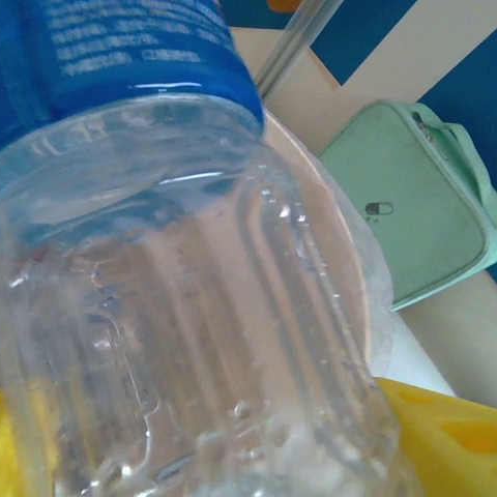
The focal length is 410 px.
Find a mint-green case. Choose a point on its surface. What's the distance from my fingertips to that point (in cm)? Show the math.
Where the fingertips would meet: at (207, 399), depth: about 9.4 cm
Mint-green case: at (410, 168), depth: about 51.3 cm
Ahead = object depth - fingertip depth = 51.3 - 9.4 = 41.9 cm
Right of the fingertips: about 26.5 cm
Down from the fingertips: about -13.6 cm
Straight-line distance = sqrt(ahead^2 + right^2 + down^2) = sqrt(41.9^2 + 26.5^2 + (-13.6)^2) = 51.4 cm
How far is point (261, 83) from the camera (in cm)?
79.8
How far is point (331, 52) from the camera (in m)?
0.701
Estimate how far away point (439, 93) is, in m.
0.592
